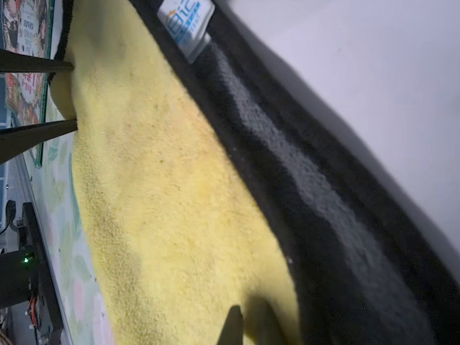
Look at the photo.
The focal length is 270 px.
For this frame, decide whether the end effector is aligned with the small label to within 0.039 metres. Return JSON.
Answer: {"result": false}
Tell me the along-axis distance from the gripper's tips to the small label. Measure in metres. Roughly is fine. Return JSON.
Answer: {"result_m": 0.06}
